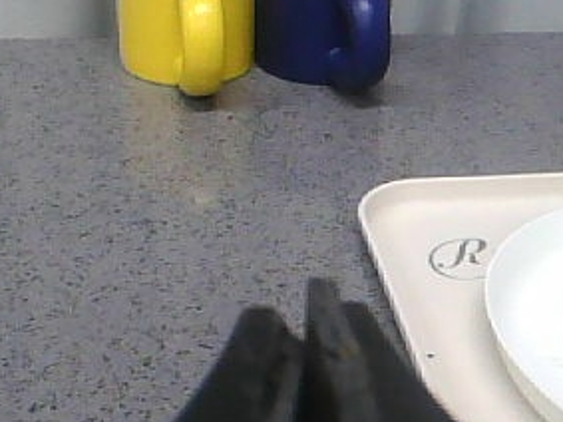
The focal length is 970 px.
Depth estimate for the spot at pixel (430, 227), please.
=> I'd say 47.0 cm.
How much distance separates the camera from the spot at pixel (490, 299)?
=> It's about 39.0 cm away.
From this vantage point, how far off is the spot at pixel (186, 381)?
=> The depth is 37.0 cm.
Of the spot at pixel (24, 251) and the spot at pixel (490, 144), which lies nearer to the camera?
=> The spot at pixel (24, 251) is in front.
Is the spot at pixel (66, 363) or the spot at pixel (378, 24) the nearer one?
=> The spot at pixel (66, 363) is closest.
